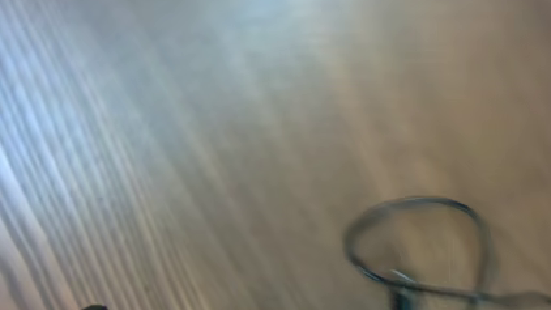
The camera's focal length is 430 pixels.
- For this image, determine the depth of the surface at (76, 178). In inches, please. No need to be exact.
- Estimated at 11 inches.
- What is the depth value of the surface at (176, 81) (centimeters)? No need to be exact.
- It's about 27 centimeters away.
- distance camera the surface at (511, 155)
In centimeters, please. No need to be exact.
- Looks like 25 centimeters.
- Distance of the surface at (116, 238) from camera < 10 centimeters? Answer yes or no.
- No
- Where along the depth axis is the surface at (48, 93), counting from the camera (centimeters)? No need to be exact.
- Around 28 centimeters.
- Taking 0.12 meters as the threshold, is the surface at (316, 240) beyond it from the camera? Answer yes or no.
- Yes
